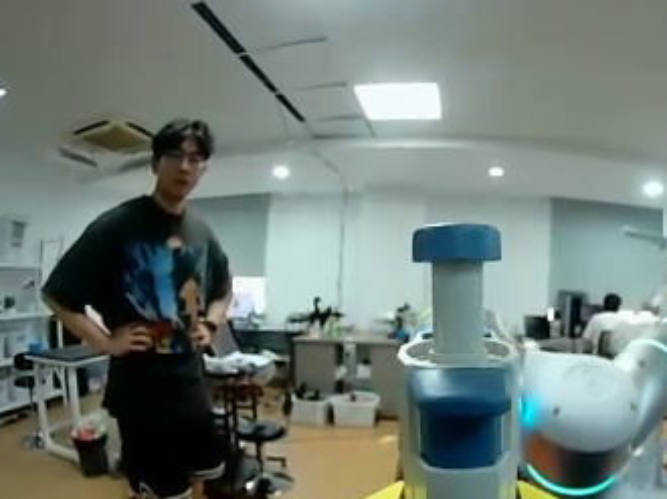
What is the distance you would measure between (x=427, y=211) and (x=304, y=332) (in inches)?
86.72

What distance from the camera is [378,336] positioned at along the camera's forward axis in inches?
166.21

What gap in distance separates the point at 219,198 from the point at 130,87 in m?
3.369

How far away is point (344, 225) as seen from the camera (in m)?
5.575

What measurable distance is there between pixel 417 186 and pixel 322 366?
8.384 ft

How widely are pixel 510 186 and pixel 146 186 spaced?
450.3cm

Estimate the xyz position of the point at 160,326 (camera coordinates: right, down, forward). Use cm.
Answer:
(-57.1, 21.7, 130.2)

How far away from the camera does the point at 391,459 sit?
2788mm

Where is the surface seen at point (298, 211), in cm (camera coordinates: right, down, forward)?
(-48.7, -51.7, 577.6)

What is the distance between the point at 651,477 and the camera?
166.1cm

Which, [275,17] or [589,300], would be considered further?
[589,300]

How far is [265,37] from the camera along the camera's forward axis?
230.3cm

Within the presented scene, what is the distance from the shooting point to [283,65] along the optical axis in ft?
8.737

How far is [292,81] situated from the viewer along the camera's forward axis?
9.475 ft

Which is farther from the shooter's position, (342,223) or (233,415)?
(342,223)

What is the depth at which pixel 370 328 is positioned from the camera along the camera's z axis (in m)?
4.853

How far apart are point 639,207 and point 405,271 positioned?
332.4cm

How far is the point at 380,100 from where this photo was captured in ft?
10.036

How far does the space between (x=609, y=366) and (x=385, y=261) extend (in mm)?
5001

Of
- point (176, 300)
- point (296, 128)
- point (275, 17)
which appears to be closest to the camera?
point (176, 300)

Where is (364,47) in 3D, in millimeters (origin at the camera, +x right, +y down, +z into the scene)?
(112, -1222, 2398)

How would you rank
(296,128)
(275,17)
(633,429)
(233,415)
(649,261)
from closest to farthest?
(633,429)
(275,17)
(233,415)
(296,128)
(649,261)

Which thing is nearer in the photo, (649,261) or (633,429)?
(633,429)
